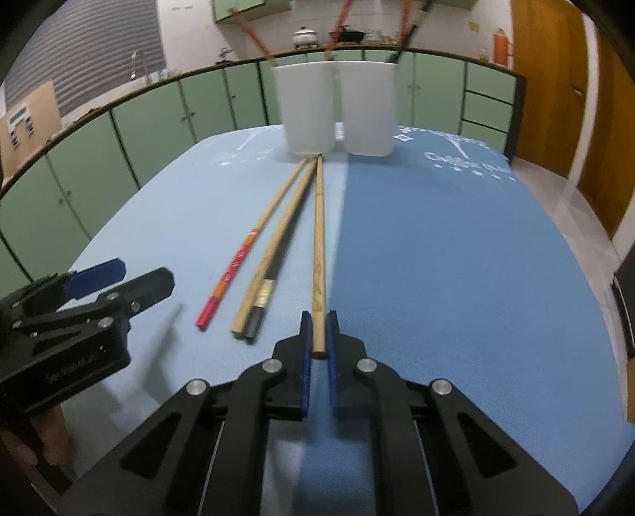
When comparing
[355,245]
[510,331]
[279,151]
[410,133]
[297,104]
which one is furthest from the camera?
[410,133]

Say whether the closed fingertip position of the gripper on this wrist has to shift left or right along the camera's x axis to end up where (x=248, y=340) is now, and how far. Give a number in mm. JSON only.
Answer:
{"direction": "left", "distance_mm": 40}

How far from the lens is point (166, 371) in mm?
112

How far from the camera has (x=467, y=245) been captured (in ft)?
0.534

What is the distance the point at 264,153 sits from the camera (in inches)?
12.51

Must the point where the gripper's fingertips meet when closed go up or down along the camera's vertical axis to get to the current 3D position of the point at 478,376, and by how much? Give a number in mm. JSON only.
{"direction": "down", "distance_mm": 24}

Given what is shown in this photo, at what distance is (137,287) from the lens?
10.1 centimetres

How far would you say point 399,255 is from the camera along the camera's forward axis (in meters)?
0.161

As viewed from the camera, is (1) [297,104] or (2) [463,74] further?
(2) [463,74]

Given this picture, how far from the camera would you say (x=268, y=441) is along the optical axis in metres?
0.087

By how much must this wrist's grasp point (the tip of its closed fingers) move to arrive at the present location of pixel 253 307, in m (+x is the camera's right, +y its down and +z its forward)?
(-0.039, -0.009, 0.007)

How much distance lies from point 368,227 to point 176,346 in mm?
160

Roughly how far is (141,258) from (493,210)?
34.3 cm

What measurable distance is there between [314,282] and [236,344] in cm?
5.9

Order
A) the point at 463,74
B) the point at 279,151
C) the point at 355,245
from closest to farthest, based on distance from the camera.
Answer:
the point at 355,245, the point at 279,151, the point at 463,74

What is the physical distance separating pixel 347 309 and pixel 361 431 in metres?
0.068

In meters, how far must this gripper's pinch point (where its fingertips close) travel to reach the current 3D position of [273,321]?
0.027

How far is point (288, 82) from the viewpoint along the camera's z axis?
0.743 ft

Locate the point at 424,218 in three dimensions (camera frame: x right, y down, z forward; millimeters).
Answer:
(89, -35, 188)

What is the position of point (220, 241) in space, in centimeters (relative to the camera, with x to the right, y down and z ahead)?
(-8.0, -1.5, 18.8)

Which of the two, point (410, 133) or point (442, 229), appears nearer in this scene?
point (442, 229)

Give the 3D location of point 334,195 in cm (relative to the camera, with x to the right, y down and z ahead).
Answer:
(1.5, -6.0, 22.2)

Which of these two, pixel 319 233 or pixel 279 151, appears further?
pixel 279 151

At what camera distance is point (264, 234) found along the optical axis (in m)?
0.188

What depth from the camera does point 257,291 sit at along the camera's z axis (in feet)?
0.472

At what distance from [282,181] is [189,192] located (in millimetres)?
122

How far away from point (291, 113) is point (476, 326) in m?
0.288
